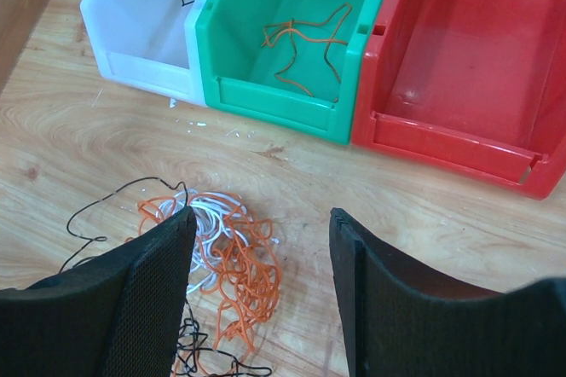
1. Which way should the white bin at (139, 23) slide to get farther from the centre of the photo, left or right?
Left.
2. If the image were rotated 180 degrees, which side would the white bin at (139, 23) be on, right or left?
Right.
